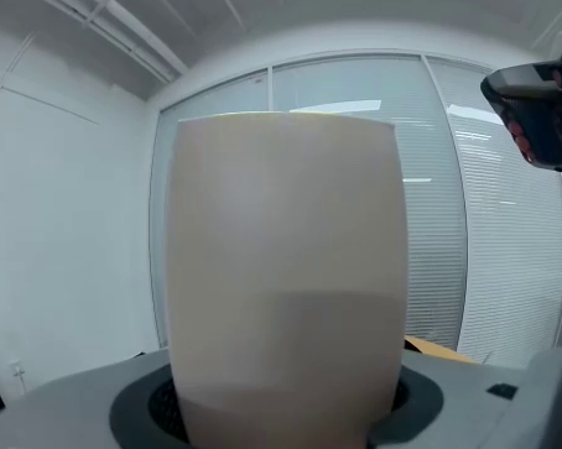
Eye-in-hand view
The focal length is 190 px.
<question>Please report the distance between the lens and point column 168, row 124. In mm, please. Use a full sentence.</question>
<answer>Point column 168, row 124 has a depth from the camera of 1528 mm.</answer>
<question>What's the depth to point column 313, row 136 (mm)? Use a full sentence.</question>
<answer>The estimated depth of point column 313, row 136 from the camera is 69 mm.</answer>
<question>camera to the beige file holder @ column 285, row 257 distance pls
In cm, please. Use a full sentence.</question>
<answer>In this image, the depth of the beige file holder @ column 285, row 257 is roughly 6.4 cm.</answer>
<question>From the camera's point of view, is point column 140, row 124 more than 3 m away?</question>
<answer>no</answer>
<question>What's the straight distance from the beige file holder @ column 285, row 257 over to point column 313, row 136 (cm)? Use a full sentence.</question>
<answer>Measured in 3D, the distance from the beige file holder @ column 285, row 257 to point column 313, row 136 is 4.7 cm.</answer>
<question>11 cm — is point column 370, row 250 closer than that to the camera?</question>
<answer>yes</answer>
